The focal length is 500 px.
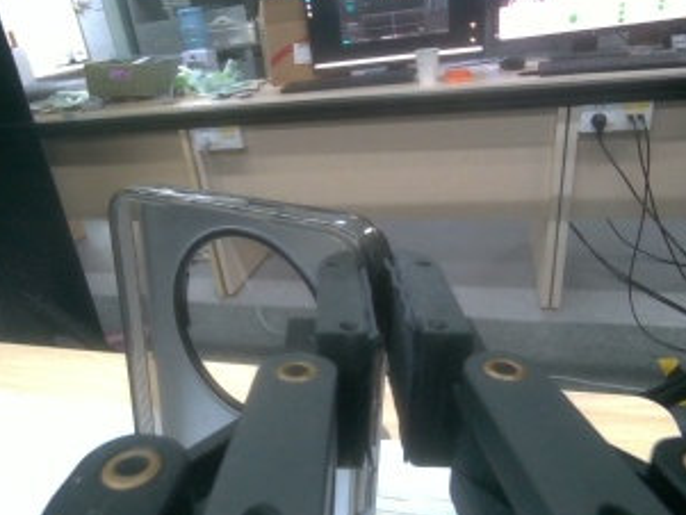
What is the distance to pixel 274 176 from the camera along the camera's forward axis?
168.6 cm

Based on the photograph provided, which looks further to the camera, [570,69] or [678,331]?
[678,331]

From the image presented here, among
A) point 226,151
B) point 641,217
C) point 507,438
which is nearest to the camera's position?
point 507,438

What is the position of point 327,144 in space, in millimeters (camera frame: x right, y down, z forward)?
(-52, -362, 1589)

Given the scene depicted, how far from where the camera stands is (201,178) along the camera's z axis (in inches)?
68.02

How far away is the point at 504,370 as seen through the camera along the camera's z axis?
72 mm

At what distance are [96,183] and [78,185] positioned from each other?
0.091 meters

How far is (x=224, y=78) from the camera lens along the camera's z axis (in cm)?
192.4

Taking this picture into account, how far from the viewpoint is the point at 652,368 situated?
140.0cm

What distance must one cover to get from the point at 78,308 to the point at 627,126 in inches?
65.19

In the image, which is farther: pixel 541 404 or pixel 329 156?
pixel 329 156

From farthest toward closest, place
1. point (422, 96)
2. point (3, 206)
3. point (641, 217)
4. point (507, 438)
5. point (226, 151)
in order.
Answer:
point (226, 151) → point (641, 217) → point (3, 206) → point (422, 96) → point (507, 438)

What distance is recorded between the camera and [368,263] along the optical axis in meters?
0.119

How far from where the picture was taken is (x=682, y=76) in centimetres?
92.0

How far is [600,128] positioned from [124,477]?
1.545 m

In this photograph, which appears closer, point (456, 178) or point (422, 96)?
point (422, 96)

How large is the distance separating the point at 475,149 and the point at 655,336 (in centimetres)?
78.3

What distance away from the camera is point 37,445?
0.424 metres

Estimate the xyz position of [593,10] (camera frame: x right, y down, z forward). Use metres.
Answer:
(0.749, -0.740, 1.491)

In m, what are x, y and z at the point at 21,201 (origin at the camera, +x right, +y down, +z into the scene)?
(-0.880, -0.153, 1.326)

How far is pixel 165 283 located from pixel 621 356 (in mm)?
1573

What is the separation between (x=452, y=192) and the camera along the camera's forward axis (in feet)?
5.193

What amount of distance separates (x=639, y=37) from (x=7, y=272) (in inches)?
79.25
